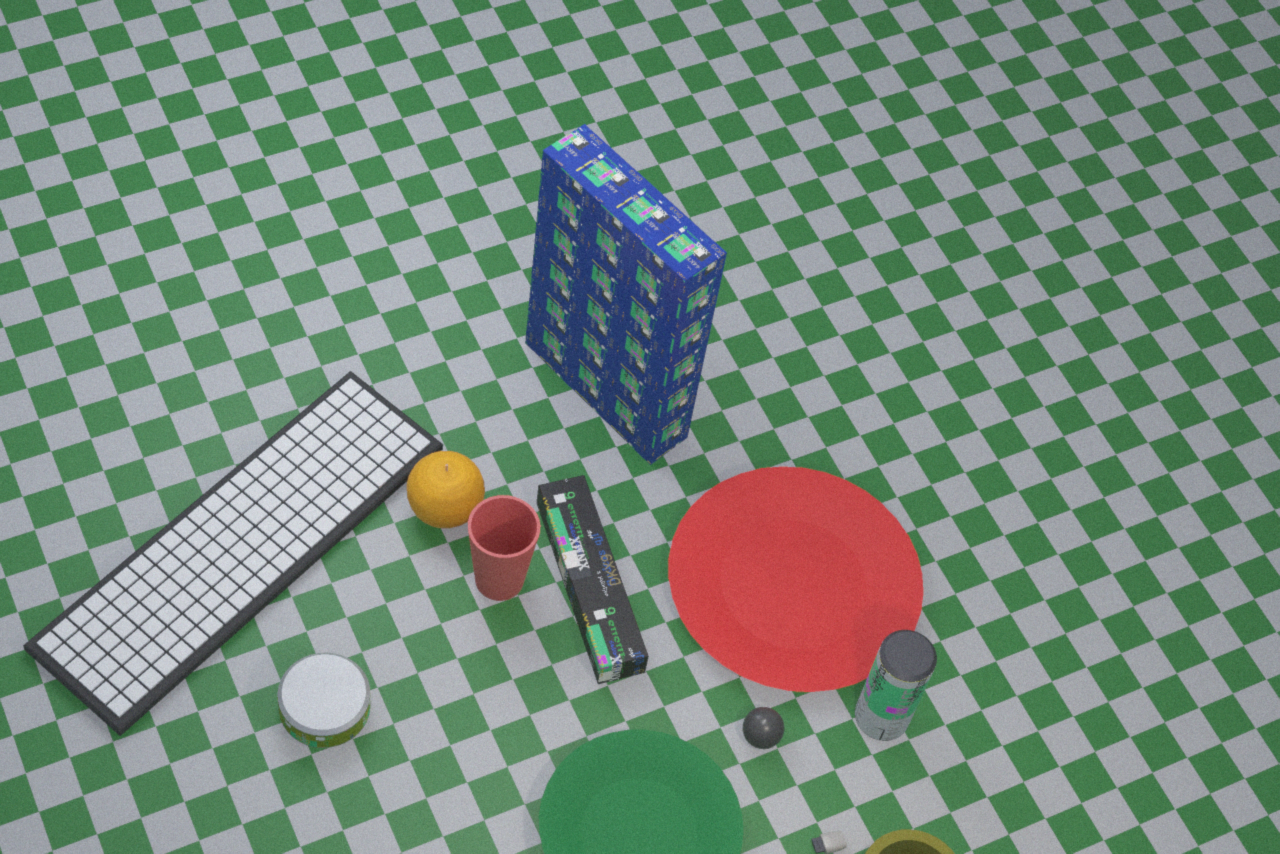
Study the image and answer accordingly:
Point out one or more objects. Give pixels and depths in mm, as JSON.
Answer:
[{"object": "ball", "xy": [763, 728], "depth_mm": 2037}, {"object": "cup", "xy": [502, 536], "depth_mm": 2118}]

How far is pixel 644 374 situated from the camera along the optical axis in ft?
6.984

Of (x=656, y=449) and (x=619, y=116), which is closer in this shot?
(x=656, y=449)

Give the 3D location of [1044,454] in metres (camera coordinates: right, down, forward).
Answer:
(0.423, 0.029, 2.284)

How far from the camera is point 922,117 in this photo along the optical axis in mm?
2528

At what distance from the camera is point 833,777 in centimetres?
205.7

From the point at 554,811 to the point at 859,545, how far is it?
0.428m

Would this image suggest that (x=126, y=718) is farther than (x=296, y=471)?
No

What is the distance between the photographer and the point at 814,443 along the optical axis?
226.3 cm

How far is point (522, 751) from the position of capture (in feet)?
6.696

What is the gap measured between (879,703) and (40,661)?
78.1 centimetres

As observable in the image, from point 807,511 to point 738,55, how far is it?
0.627m

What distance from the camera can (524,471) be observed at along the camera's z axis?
7.251ft

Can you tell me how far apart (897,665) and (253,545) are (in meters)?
0.631

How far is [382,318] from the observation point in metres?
2.297

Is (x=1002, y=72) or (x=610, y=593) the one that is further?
(x=1002, y=72)

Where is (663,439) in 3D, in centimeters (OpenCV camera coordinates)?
(2.4, 1.3, 220.5)

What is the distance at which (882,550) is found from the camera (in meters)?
2.186
